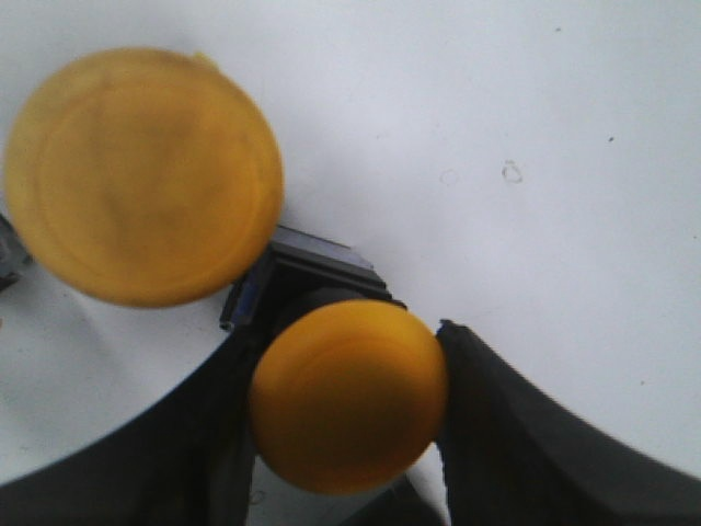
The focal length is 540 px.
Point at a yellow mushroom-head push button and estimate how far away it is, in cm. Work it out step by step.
Pixel: (145, 167)
Endpoints: (143, 48), (143, 305)
Span in pixels = 305 - 48 = 257 px
Physical span ~ 3.7 cm
Depth = focal length * physical span / span in pixels = 540 * 3.7 / 257 = 7.8 cm
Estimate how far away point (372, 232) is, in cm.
17.3
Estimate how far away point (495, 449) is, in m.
0.09
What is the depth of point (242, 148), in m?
0.08
